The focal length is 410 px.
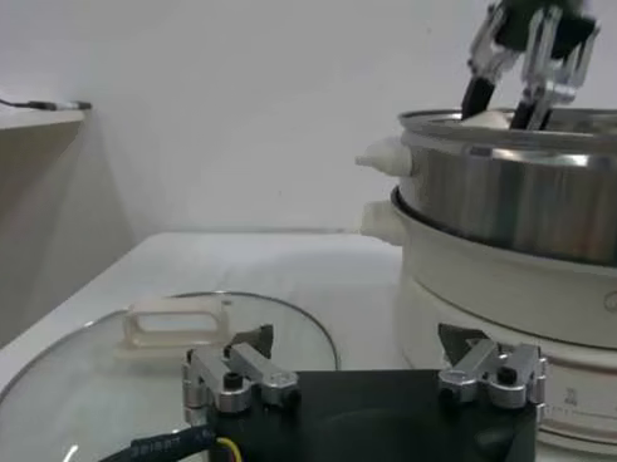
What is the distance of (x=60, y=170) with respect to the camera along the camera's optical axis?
736mm

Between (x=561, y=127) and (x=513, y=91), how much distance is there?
0.227 m

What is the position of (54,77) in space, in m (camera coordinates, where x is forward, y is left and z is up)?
(0.684, 0.404, 0.245)

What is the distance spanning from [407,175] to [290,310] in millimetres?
224

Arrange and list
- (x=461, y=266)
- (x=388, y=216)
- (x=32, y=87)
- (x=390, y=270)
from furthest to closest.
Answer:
(x=32, y=87)
(x=390, y=270)
(x=388, y=216)
(x=461, y=266)

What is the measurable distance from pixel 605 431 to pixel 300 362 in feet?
0.792

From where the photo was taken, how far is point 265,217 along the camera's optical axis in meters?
0.732

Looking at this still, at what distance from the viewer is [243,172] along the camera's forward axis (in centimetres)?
70.8

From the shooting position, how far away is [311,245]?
0.671 m

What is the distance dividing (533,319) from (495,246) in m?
0.054

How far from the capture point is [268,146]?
0.689m

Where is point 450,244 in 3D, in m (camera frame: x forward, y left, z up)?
(0.278, -0.098, -0.009)

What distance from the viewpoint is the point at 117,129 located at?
70.3 centimetres

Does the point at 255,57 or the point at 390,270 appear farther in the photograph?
the point at 255,57

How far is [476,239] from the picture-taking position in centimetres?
26.0

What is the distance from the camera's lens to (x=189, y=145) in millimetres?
701

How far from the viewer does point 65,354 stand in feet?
1.354

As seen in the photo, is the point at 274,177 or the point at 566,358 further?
the point at 274,177

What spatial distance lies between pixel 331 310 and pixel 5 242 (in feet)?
2.186

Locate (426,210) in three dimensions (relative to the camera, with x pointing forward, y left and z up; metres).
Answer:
(0.302, -0.088, 0.015)

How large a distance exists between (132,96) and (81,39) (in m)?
0.107

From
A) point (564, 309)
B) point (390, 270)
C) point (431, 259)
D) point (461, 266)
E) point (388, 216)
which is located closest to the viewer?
point (564, 309)

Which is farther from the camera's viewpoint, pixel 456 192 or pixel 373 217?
pixel 373 217
